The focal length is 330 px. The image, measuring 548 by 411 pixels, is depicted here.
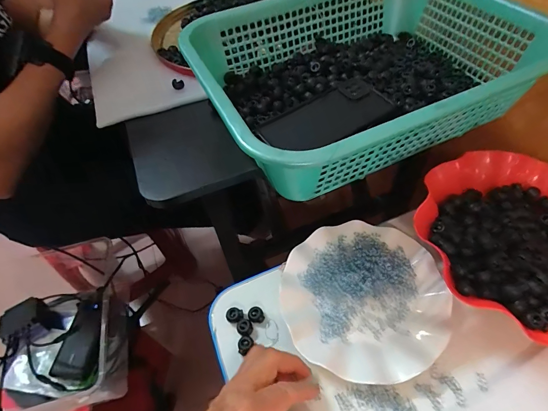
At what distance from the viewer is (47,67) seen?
46.2 centimetres

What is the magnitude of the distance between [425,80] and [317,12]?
0.589ft

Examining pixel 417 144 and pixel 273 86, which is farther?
pixel 273 86

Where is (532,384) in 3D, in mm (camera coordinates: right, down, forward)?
(251, 173, 317)

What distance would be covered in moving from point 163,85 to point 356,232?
381 mm

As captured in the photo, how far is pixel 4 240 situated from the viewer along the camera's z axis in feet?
2.262

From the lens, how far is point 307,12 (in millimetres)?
460

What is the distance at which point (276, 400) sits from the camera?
282 mm

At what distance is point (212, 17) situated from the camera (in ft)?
1.397

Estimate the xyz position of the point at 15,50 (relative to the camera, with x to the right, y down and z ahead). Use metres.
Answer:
(-0.365, -0.220, 0.461)

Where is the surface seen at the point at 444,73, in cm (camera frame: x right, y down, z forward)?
(23.4, -18.1, 44.7)

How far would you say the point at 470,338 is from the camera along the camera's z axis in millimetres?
353

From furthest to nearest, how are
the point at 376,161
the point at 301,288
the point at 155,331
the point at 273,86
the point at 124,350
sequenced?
the point at 155,331, the point at 124,350, the point at 273,86, the point at 301,288, the point at 376,161

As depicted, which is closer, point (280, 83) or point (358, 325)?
point (358, 325)

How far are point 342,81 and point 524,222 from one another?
0.902 ft

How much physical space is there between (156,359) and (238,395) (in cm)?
69.3

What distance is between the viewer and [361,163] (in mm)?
331

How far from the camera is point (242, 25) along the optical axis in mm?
435

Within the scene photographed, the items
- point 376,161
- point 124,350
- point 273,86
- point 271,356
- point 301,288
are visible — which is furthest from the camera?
point 124,350

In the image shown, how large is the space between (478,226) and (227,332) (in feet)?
1.021

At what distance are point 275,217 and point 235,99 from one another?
18.04 inches

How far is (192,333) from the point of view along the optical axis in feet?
3.492
